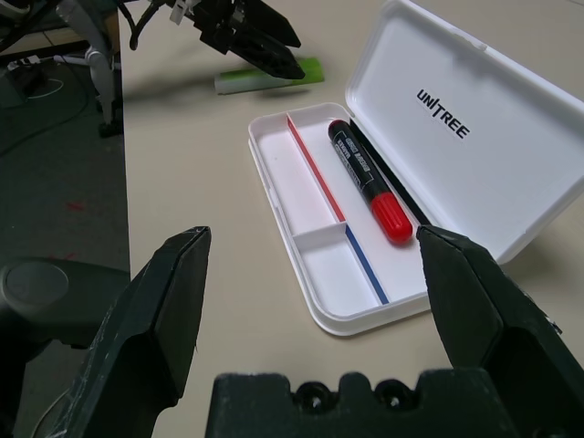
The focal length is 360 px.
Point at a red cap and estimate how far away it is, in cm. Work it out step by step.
Location: (394, 223)
Endpoints: (380, 225), (403, 212)
Size in the image = sqrt((403 - 380)^2 + (225 - 212)^2) = 26 px
Physical size: about 1.6 cm
Distance from the camera = focal length * physical size / size in the image = 360 * 1.6 / 26 = 22.2 cm
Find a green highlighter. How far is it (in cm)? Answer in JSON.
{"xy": [238, 81], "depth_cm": 36.4}
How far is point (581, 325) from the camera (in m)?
0.180
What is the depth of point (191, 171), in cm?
28.7
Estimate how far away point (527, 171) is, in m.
0.174
